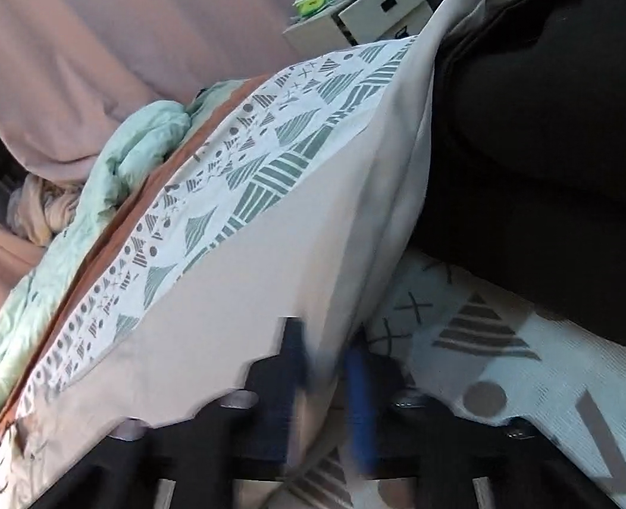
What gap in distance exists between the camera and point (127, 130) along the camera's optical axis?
0.95 m

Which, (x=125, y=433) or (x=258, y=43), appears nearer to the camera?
(x=125, y=433)

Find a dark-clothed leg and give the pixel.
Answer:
[613, 153]

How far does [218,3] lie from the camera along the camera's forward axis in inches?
43.94

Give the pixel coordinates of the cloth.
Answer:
(256,302)

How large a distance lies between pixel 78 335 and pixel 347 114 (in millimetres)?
542

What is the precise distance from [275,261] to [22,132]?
4.268 ft

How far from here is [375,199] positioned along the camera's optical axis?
108 millimetres

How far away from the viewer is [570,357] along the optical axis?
0.352 feet

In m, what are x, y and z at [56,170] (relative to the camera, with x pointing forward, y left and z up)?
(1.086, 0.942, 0.294)

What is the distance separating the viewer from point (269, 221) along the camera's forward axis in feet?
0.99

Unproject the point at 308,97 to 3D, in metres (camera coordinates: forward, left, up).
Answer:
(0.464, 0.007, 0.210)

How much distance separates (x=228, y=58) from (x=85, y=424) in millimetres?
1291

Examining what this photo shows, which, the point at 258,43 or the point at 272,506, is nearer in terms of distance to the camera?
the point at 272,506

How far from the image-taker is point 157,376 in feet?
0.87

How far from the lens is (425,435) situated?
64mm

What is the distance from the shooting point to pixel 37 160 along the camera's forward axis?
3.385 feet

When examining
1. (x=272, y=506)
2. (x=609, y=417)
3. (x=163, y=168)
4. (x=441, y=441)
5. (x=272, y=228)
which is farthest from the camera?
(x=163, y=168)

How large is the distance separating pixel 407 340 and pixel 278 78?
0.59 meters
